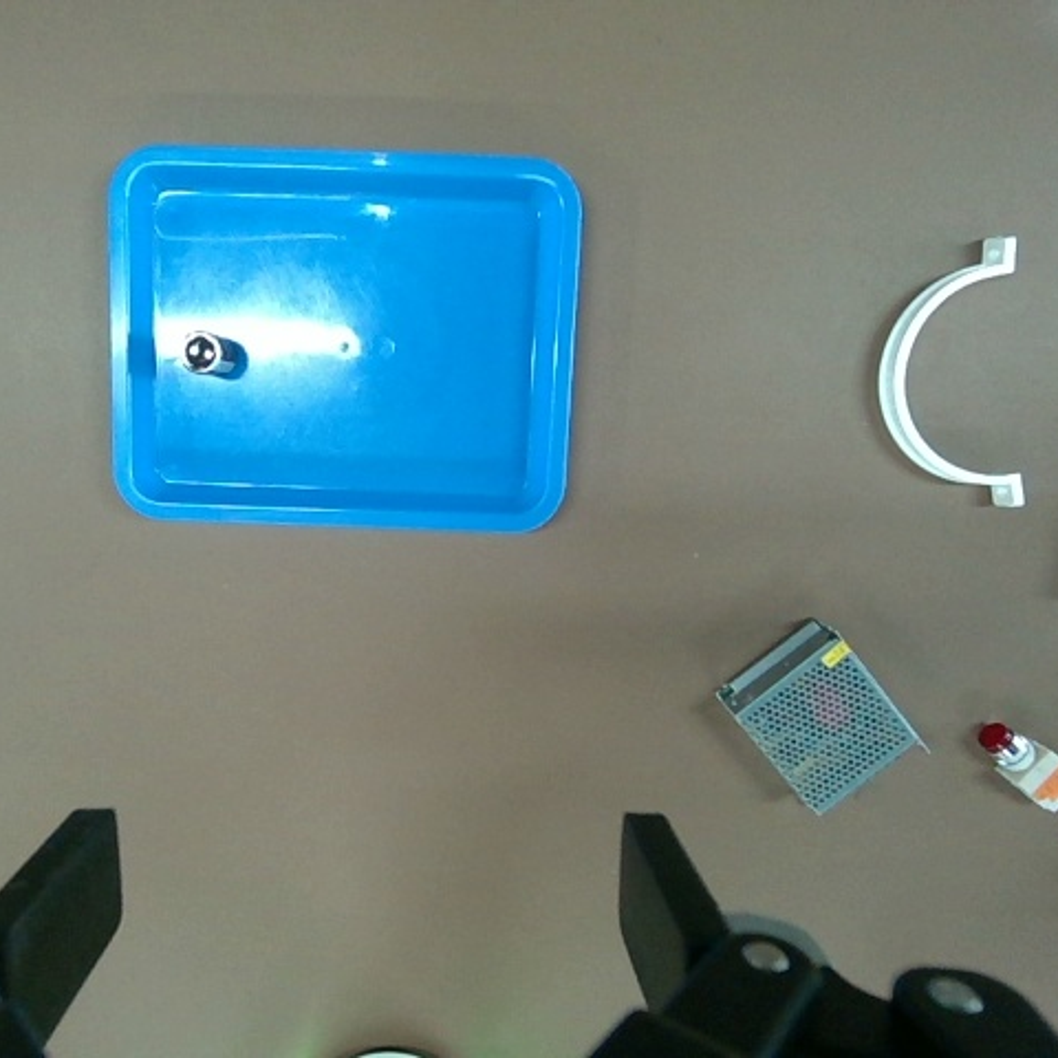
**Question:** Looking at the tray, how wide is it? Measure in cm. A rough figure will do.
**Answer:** 33 centimeters

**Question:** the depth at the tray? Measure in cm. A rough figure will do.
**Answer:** 64 centimeters

